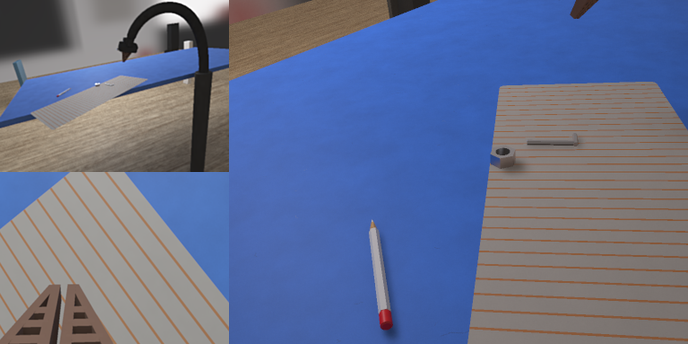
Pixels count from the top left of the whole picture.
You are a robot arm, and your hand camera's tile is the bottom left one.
From the viewpoint of this photo, point (182, 180) is 228 millimeters away.
Point (24, 279) and point (173, 195) are 146 millimeters apart.
Point (29, 240) sits 244 millimeters from the camera.
Along the camera's viewing axis, point (211, 181) is 225 millimeters out.
The distance from the camera to point (173, 195) is 229 millimeters.
